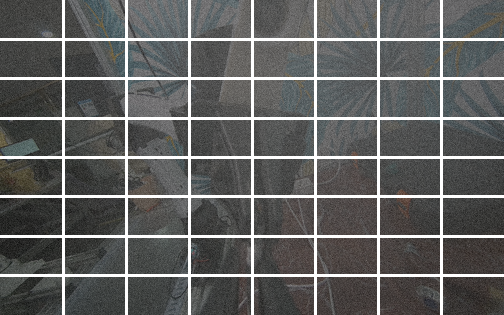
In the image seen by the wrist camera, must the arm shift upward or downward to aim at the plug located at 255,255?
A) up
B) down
A
